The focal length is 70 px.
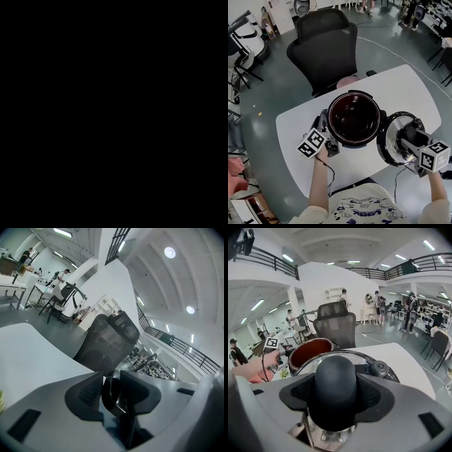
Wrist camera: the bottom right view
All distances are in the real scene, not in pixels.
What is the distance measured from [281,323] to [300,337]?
5371 mm

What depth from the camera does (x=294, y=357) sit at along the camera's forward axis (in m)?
0.279

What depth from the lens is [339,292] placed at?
9.472ft

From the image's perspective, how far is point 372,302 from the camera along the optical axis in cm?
320.3

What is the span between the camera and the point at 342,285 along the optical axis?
109.53 inches

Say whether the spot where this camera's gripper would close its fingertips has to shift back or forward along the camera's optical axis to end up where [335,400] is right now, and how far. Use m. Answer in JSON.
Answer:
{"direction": "back", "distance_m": 0.042}

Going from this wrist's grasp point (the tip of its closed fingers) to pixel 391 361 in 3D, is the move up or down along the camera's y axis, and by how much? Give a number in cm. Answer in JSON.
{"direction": "down", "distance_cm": 9.0}

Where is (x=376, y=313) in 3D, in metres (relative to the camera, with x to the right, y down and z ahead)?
(1.960, -1.406, 3.249)

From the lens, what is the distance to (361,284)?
279.2cm

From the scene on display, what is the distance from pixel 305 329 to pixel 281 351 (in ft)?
7.960

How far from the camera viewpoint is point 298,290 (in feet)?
9.207

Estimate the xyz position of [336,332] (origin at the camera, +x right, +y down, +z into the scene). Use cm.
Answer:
(-4.4, -9.2, 79.5)

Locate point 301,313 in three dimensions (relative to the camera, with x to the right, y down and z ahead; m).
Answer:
(-1.818, -1.268, 2.732)

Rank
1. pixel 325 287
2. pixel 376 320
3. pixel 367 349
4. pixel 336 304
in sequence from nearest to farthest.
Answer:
pixel 367 349
pixel 336 304
pixel 325 287
pixel 376 320

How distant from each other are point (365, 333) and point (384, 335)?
751 millimetres

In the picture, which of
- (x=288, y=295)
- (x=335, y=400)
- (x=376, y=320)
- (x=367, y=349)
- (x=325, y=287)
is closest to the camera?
(x=335, y=400)

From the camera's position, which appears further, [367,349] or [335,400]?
[367,349]

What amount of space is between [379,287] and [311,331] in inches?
252.11

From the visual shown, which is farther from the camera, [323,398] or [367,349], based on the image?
[367,349]

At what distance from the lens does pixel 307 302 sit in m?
3.150

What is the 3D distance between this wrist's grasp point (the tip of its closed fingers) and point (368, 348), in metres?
0.510

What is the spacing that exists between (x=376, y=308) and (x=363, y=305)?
0.695 metres

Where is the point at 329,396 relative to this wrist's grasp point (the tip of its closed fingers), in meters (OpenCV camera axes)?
(0.001, 0.013, -0.041)

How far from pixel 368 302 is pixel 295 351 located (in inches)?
158.52

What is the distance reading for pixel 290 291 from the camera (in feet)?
6.827

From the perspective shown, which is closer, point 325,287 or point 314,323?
point 314,323

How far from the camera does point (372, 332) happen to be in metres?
2.555
